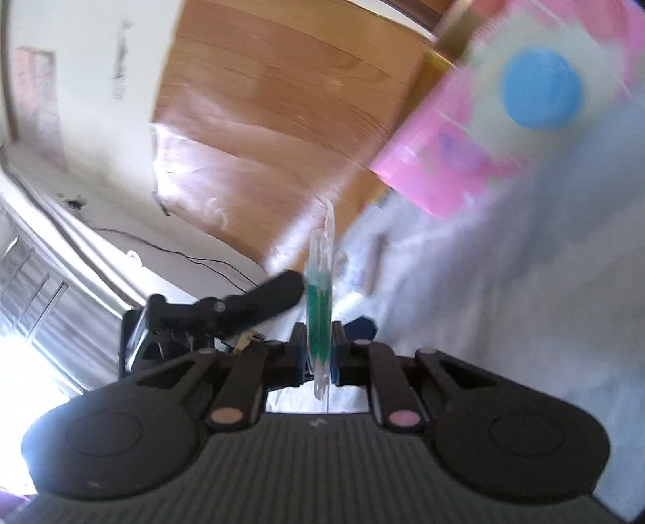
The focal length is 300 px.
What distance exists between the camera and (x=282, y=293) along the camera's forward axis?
0.136 m

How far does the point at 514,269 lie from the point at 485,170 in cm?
8.1

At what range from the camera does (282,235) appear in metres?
0.770

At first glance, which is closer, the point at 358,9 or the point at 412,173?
the point at 412,173

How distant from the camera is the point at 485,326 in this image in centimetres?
12.6

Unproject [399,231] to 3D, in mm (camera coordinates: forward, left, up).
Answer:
(296, -86, 31)

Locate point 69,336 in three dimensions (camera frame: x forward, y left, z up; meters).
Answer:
(1.917, 2.187, -0.661)

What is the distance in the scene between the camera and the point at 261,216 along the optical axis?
29.32 inches

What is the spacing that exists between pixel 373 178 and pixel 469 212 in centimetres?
39.2

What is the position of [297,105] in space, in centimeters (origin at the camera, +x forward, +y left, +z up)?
(50.9, 3.4, 29.8)

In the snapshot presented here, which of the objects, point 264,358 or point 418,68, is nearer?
point 264,358

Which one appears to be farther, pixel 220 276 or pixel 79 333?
pixel 79 333

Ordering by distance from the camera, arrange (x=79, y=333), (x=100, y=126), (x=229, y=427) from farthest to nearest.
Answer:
(x=79, y=333), (x=100, y=126), (x=229, y=427)

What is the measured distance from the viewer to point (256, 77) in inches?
18.83

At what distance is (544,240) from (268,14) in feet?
1.757

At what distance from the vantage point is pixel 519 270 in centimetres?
11.9

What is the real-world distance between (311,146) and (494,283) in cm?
51.0

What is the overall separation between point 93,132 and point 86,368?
2.194 m

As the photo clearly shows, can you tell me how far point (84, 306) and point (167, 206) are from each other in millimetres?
2148

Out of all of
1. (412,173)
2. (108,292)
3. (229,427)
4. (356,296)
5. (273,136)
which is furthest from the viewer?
(108,292)

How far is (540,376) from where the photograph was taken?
8.2cm

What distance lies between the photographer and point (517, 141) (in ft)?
0.449

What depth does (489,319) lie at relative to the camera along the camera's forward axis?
126 mm
